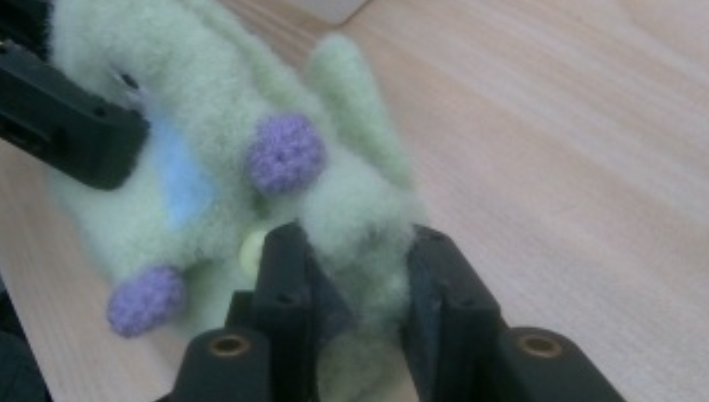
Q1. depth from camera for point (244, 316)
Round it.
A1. 3 inches

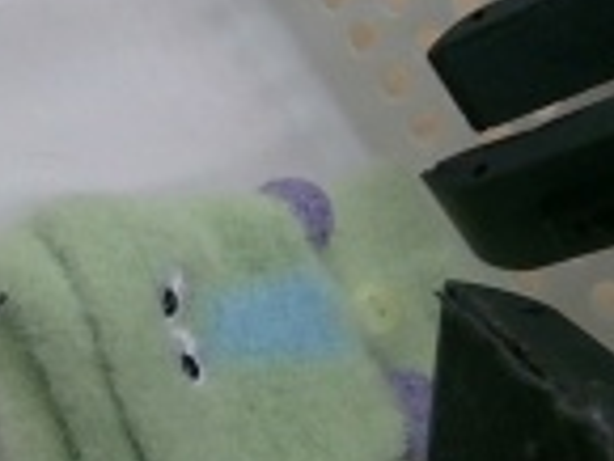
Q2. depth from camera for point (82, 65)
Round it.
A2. 9 inches

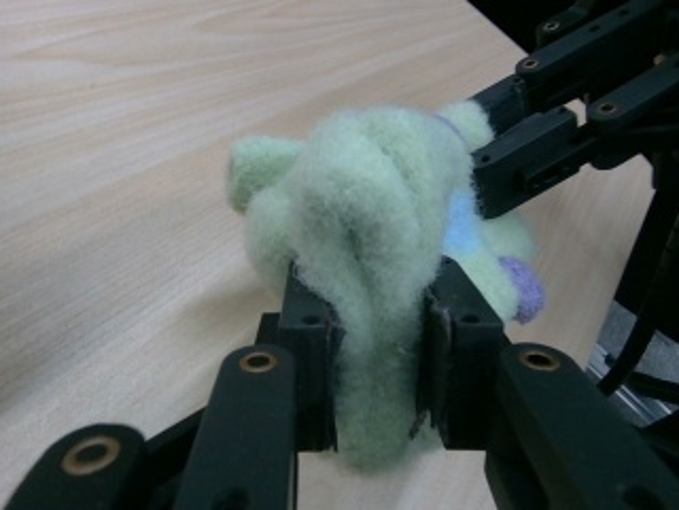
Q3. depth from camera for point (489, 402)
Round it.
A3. 3 inches

